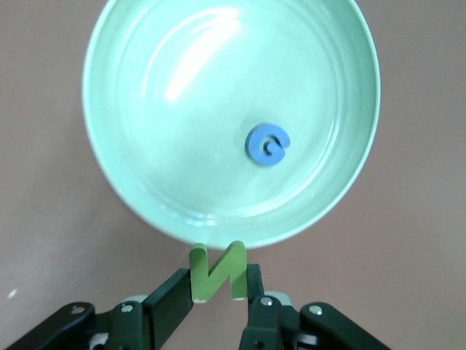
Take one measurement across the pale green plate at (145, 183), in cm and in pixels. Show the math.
Actual size ≈ 20.2 cm
Opposite edges: (86, 124), (376, 124)
Apparent size = 376 − 86 = 290 px
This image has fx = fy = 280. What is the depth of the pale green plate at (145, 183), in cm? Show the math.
Distance = focal length × actual size / apparent size = 280 × 20.2 / 290 = 19.5 cm
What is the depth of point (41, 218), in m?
0.197
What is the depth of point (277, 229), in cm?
22.5
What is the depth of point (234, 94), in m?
0.203
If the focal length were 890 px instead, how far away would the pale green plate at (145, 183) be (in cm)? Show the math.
Distance = focal length × actual size / apparent size = 890 × 20.2 / 290 = 62.0 cm
